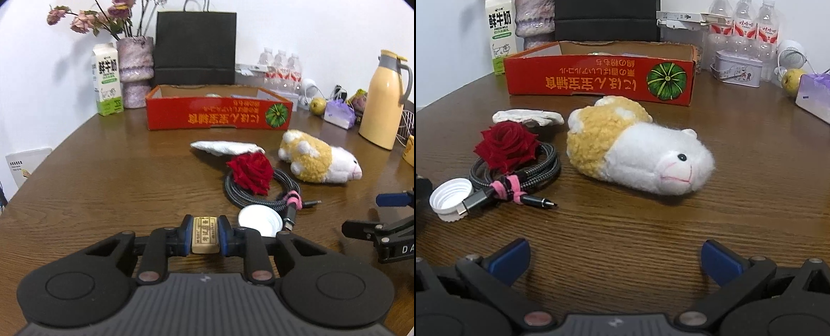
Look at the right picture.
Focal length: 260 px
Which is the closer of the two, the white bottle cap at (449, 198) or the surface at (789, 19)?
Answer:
the white bottle cap at (449, 198)
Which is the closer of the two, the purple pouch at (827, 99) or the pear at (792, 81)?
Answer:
the purple pouch
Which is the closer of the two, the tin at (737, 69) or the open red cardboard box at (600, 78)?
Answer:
the open red cardboard box
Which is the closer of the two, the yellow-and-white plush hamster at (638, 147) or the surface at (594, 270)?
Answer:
the surface at (594, 270)
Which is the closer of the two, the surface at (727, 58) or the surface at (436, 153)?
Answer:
the surface at (436, 153)
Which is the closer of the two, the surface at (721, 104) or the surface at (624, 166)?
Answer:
the surface at (624, 166)
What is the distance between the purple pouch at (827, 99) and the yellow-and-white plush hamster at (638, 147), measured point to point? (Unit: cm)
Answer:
42.9 centimeters
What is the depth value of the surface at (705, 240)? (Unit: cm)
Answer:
17.1 centimeters
